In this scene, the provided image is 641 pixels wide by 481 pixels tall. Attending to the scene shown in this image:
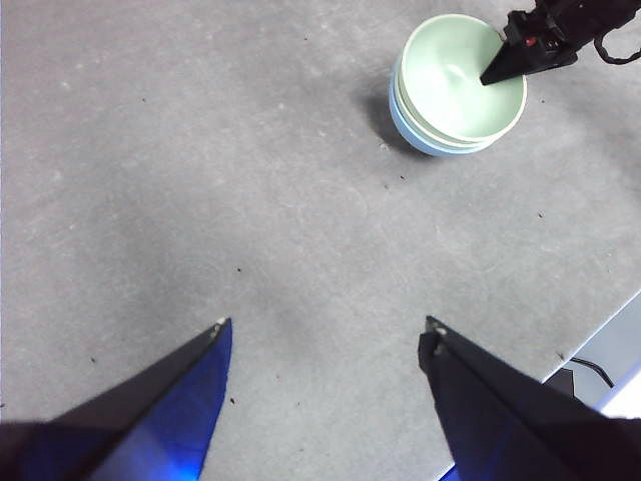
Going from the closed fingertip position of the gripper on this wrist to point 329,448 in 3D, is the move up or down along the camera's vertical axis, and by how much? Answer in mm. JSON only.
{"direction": "down", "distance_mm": 149}

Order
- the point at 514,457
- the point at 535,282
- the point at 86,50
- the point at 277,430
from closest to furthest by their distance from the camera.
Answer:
the point at 514,457 → the point at 277,430 → the point at 535,282 → the point at 86,50

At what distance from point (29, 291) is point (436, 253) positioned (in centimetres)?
39.3

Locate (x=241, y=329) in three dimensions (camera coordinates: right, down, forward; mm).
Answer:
(-80, 81, 421)

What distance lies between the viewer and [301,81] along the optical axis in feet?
1.88

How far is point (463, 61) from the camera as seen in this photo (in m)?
0.51

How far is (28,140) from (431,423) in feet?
1.61

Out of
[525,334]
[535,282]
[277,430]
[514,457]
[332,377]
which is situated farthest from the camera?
[535,282]

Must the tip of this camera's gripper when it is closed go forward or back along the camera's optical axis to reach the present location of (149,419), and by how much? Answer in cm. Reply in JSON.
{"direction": "back", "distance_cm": 5.1}

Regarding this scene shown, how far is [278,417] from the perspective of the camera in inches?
15.44

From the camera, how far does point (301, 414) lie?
396mm

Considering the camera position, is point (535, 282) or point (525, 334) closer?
point (525, 334)

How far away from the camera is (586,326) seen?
1.560 ft

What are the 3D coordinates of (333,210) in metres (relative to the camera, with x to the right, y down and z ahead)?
(0.005, -0.033, 0.492)

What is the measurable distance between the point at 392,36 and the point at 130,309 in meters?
0.49

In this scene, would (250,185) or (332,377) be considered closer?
(332,377)

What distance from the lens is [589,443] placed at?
2.46 inches

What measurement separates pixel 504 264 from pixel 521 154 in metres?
0.16

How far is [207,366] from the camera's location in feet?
0.35

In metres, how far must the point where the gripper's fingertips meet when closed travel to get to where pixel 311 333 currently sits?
0.30

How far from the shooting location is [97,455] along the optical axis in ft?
0.22

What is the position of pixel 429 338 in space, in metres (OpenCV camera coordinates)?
(0.027, 0.026, 0.124)

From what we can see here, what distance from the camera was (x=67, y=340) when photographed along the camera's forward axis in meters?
0.40

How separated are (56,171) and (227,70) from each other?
22.9 centimetres

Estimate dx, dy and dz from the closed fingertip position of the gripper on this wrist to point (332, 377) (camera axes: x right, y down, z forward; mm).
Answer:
(4, 97, 281)

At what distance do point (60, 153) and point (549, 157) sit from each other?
567 mm

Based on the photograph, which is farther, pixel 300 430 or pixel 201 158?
pixel 201 158
